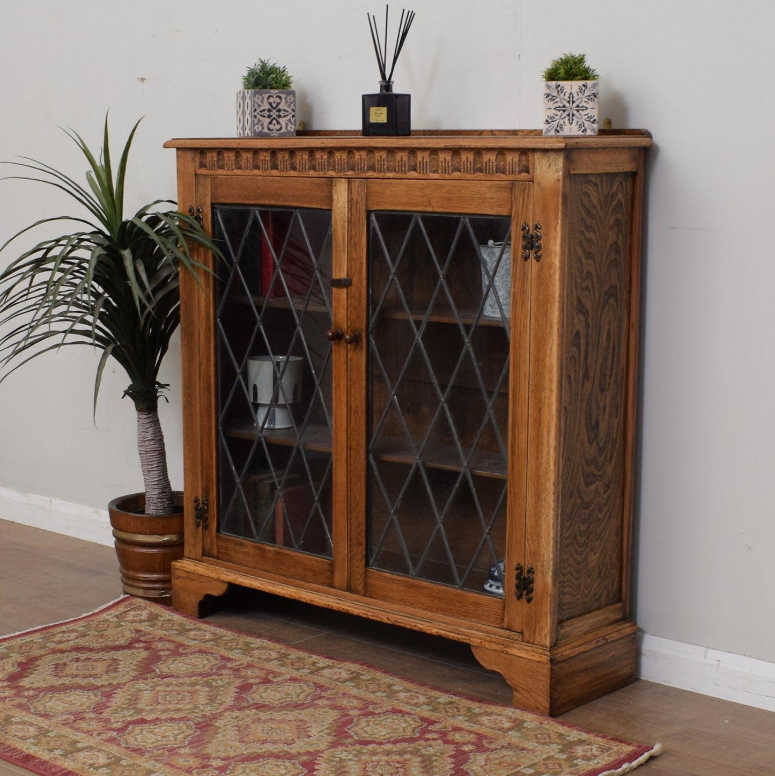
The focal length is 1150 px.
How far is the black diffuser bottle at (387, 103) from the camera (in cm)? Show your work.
Edge pixels: (387, 6), (383, 135)
True span ≈ 32.2 cm
Span in the image = √((387 − 383)² + (135 − 6)²) = 129 px
Distance = focal length × true span / span in the image = 1150 × 32.2 / 129 = 287.1 cm
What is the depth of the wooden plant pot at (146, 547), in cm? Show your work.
Edge pixels: (143, 493), (143, 597)
True span ≈ 30.9 cm
Span in the image = 597 − 493 = 104 px
Distance = focal length × true span / span in the image = 1150 × 30.9 / 104 = 341.7 cm
